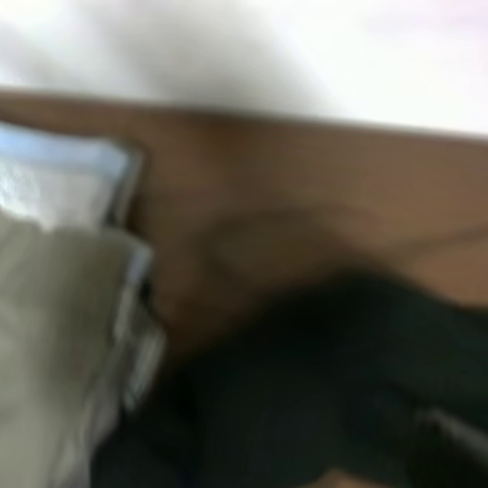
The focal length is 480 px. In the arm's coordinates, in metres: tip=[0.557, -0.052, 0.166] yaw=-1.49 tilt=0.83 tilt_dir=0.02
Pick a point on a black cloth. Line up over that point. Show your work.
Black cloth: pixel (289, 405)
Spot straight below the gripper: (157, 448)
Offset right in the picture ≈ 0.072 m
Offset up in the picture ≈ 0.022 m
Picture right, in the arm's axes = (cos(yaw), sin(yaw)) = (cos(-1.49), sin(-1.49)) = (0.081, -0.997)
Picture up, in the arm's axes = (-sin(yaw), cos(yaw)) = (0.997, 0.081)
Move = offset right × picture right + offset up × picture up = 0.072 × (0.081, -0.997) + 0.022 × (0.997, 0.081) = (0.028, -0.070) m
Target = tip + move = (0.557, -0.052) + (0.028, -0.070) = (0.585, -0.122) m
Distance to move = √(0.028² + (-0.070)²) = 0.075 m
Already lined up (within 0.02 m)? 0.075 ≥ 0.02, so no
